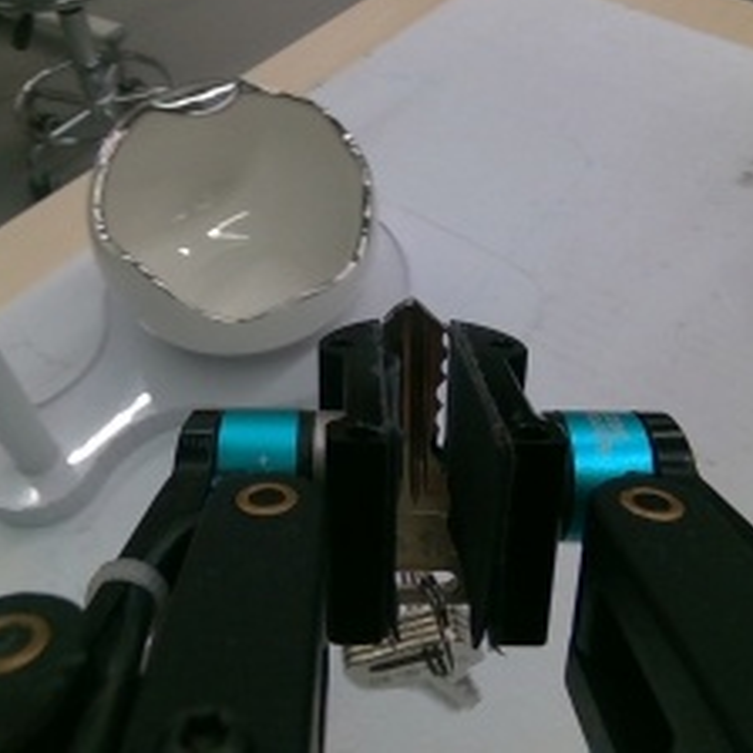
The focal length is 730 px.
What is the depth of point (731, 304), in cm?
40.5
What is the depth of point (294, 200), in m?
0.384
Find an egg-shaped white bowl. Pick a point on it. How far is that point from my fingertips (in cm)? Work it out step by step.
Where the fingertips would meet: pixel (408, 397), depth ≈ 11.4 cm
Egg-shaped white bowl: pixel (230, 189), depth ≈ 39.1 cm
Ahead = object depth - fingertip depth = 39.1 - 11.4 = 27.7 cm
Right of the fingertips ≈ -7.2 cm
Down from the fingertips ≈ -9.3 cm
Total distance = √(ahead² + right² + down²) = √(27.7² + (-7.2)² + (-9.3)²) = 30.1 cm
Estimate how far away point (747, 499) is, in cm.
33.3
